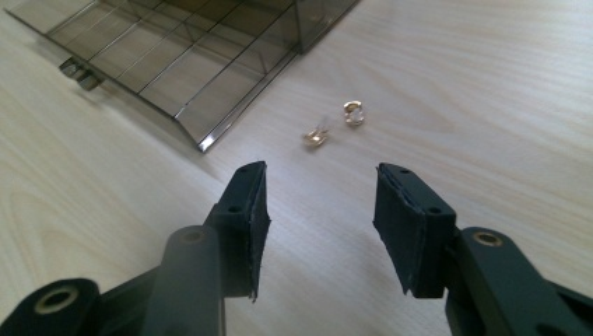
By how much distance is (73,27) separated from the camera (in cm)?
27.0

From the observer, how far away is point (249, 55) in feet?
0.571

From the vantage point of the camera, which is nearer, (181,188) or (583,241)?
(583,241)

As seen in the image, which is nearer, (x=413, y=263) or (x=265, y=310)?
(x=413, y=263)

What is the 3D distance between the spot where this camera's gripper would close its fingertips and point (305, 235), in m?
0.038

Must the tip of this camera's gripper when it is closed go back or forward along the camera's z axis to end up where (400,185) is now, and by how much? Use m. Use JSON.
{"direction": "back", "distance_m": 0.027}

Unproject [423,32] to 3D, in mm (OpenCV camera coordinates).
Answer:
(84, -89, 201)

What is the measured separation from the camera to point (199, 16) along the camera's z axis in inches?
9.76

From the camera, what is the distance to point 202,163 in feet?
0.559

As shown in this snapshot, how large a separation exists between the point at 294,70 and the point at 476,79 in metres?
0.109

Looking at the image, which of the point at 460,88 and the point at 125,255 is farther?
the point at 460,88

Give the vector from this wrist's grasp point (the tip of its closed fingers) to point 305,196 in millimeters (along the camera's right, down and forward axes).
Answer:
(-4, 8, 39)

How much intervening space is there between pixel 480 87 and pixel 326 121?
8.9 centimetres

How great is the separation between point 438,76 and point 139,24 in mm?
239

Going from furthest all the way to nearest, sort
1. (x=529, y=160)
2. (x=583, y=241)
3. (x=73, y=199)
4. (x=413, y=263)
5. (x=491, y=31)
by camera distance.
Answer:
(x=491, y=31), (x=73, y=199), (x=529, y=160), (x=583, y=241), (x=413, y=263)

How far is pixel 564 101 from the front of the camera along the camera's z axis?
0.518ft

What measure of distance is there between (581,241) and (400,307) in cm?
7.9

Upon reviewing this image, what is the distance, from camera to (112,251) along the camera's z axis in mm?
150

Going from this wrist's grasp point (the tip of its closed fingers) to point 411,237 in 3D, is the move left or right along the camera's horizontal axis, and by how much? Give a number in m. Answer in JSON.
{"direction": "right", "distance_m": 0.020}

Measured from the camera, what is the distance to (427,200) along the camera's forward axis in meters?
0.075

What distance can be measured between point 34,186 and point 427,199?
0.215 meters

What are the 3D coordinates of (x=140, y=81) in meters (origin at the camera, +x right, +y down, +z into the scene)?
(-0.110, -0.061, 0.215)

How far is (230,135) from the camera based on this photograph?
17.9cm

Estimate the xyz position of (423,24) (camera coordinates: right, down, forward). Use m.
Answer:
(0.086, -0.097, 0.205)

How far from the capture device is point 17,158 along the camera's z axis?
0.638ft

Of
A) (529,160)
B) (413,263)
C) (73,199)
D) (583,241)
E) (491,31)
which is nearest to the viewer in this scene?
(413,263)

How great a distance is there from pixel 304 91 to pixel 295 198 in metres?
0.073
